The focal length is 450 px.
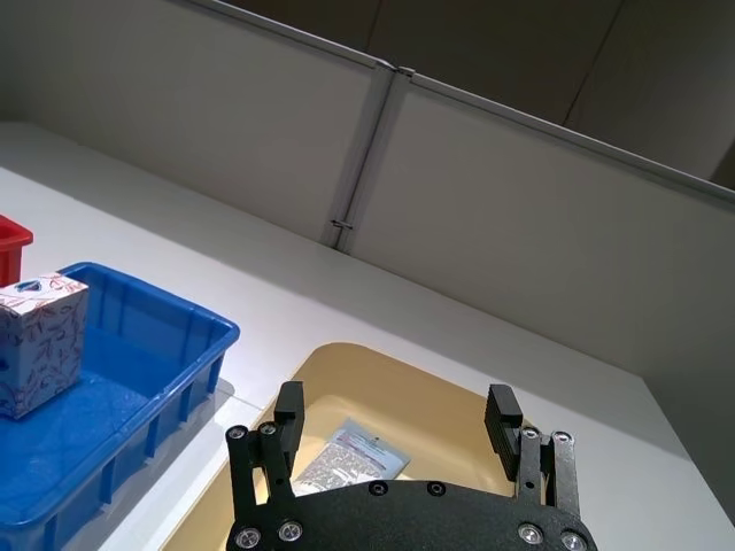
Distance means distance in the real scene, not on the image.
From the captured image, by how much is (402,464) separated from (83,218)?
600 mm

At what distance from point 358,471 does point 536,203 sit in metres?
0.564

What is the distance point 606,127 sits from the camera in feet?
3.786

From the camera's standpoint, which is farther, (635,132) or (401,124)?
(635,132)

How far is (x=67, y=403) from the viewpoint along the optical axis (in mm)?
383

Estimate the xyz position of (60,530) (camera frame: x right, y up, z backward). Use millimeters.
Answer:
(-189, -154, -273)

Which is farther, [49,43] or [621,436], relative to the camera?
[49,43]

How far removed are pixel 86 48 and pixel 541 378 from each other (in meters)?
1.006

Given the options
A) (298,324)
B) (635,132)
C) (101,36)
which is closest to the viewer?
(298,324)

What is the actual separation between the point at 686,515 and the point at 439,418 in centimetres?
32.7

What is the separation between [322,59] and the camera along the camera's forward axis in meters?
0.761

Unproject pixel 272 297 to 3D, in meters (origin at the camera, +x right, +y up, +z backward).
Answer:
(-0.140, -0.028, -0.655)

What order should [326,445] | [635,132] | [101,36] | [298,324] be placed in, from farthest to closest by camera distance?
[635,132], [101,36], [298,324], [326,445]

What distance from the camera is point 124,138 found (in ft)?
2.962

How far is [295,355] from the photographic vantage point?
0.562 m

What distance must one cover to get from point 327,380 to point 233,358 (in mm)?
119

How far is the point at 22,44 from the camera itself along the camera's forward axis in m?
0.870

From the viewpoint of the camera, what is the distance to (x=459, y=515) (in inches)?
4.17

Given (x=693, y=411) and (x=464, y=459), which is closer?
(x=464, y=459)

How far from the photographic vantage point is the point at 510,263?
0.828 metres

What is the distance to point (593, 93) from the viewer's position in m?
1.157

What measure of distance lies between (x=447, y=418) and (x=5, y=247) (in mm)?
468

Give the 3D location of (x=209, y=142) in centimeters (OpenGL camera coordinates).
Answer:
(-30.8, 26.3, -86.7)
